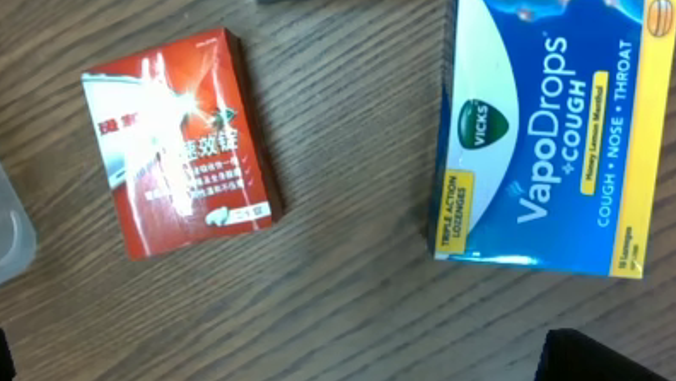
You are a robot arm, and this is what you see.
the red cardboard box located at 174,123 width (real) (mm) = 69
